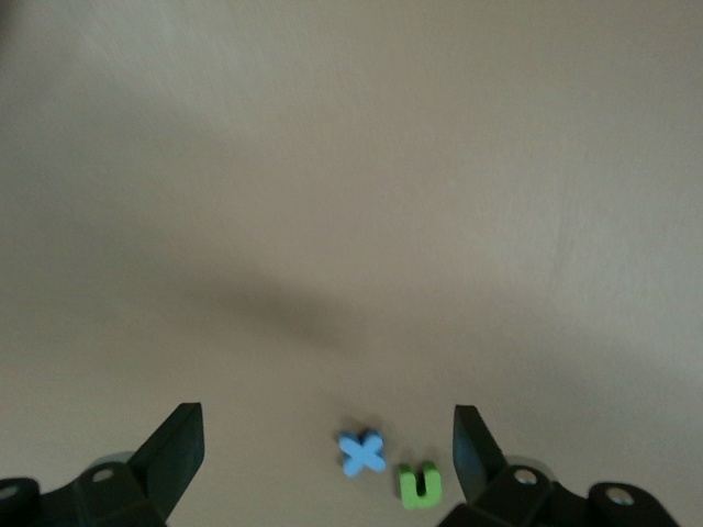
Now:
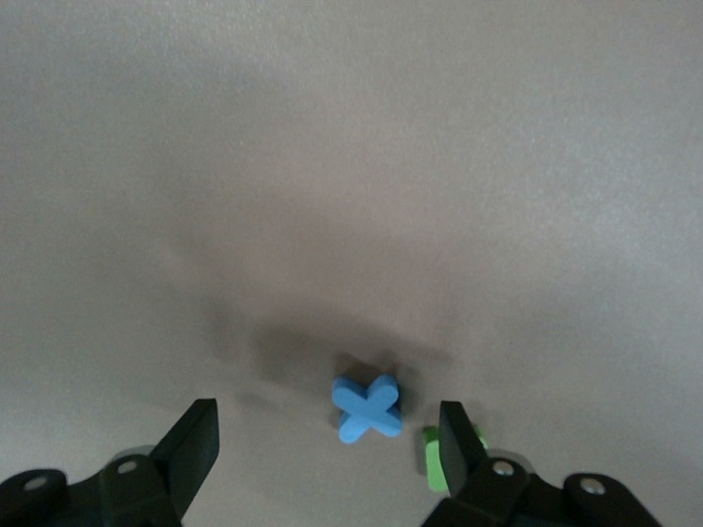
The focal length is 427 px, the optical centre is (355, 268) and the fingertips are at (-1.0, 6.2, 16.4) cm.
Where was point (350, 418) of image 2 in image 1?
[351, 459]
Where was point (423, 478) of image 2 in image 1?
[399, 500]
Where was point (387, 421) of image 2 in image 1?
[375, 460]
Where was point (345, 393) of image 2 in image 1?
[348, 442]
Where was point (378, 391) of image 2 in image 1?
[369, 440]
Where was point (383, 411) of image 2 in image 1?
[373, 454]
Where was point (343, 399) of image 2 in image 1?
[347, 446]
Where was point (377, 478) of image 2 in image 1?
[369, 501]
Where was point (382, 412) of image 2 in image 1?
[372, 454]
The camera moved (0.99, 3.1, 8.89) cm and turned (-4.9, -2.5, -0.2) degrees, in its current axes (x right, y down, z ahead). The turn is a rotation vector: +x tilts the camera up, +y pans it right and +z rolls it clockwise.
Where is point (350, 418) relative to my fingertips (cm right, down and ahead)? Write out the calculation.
In image 1: (351, 459)
Lens distortion: small
Without the rotation = (351, 459) rotated by (4.9, 2.5, 0.2) degrees = (369, 417)
Parallax in x = 369 - 350 = 19 px
Pixels from centre = 369 - 355 = 14 px
Depth = (focal length * move right - pixels from centre * move ahead) / parallax = (427 * 0.99 - 14 * 8.89) / 19 = (422.73 - 124.46) / 19 = 298.27 / 19 = 15.7 cm
Right of the camera = (x - centre x) * depth / focal length = (350 - 355) * 15.7 / 427 = -0.2 cm
Down from the camera = (y - centre y) * depth / focal length = (418 - 268) * 15.7 / 427 = 5.5 cm
From the fingertips = (right, down, depth) - fingertips = (-0.2, 5.5, 15.7) - (-1.0, 6.2, 16.4) = (0.8, -0.7, -0.7) cm
If I closed now, would that point be between the fingertips? yes
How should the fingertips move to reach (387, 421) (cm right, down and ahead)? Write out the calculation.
In image 1: (375, 460)
Lens distortion: small
Without the rotation = (375, 460) rotated by (4.9, 2.5, 0.2) degrees = (392, 418)
Parallax in x = 392 - 387 = 5 px, too small to triangulate
Depth: about 15.8 cm
Right of the camera = (x - centre x) * depth / focal length = (387 - 355) * 15.8 / 427 = 1.2 cm
Down from the camera = (y - centre y) * depth / focal length = (421 - 268) * 15.8 / 427 = 5.7 cm
From the fingertips = (right, down, depth) - fingertips = (1.2, 5.7, 15.8) - (-1.0, 6.2, 16.4) = (2.2, -0.5, -0.6) cm
If I closed now, would that point be between the fingertips? maybe
